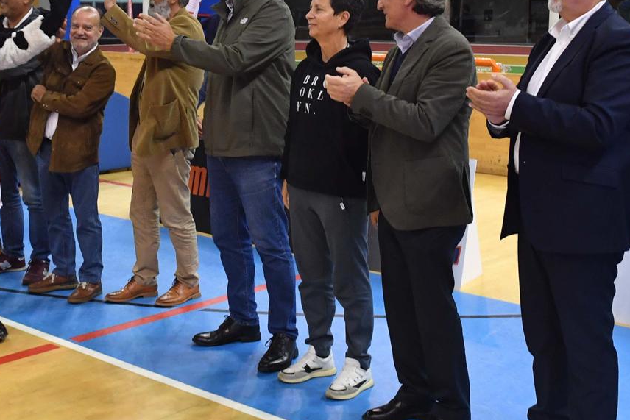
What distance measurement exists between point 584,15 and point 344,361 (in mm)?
2062

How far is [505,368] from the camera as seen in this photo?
4401 mm

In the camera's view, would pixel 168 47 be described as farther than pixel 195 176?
No

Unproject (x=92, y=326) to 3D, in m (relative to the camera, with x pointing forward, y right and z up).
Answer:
(4.92, -1.12, -0.58)

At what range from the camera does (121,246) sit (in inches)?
261

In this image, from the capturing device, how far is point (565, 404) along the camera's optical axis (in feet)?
11.3

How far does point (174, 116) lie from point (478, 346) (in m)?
1.88

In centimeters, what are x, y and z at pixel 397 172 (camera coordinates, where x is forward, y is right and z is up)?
(343, 30, 14)

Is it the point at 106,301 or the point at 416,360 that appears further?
the point at 106,301

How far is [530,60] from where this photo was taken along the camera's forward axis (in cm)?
325

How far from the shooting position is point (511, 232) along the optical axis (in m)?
3.22

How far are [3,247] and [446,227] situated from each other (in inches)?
142

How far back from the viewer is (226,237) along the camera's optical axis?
4.50 meters

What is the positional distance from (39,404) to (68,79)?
1920mm

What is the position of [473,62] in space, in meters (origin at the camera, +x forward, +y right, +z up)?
(3.31, 0.56, 0.52)

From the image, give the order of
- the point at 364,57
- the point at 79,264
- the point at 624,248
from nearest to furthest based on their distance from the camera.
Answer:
the point at 624,248 → the point at 364,57 → the point at 79,264

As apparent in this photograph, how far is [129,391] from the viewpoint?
4.08 meters

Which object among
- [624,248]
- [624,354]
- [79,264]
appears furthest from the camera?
[79,264]

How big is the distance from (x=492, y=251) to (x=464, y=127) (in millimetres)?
3158

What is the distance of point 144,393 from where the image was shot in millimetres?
4066

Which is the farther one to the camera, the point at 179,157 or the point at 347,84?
the point at 179,157

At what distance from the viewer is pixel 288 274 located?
437cm

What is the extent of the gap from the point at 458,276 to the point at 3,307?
2553 millimetres
